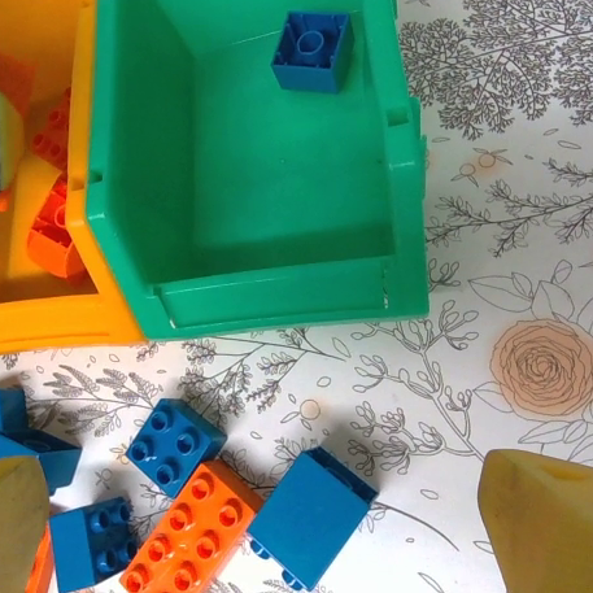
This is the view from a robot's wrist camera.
1. If the gripper fingers can only open to 0.049 m, is the blue brick seen at [318, 505] too wide to fit between them? (Y/N)
N
2. In terms of the image's left and right, which way does the blue brick seen at [318, 505] go to reach the orange lego seen at [188, 549]?
Left
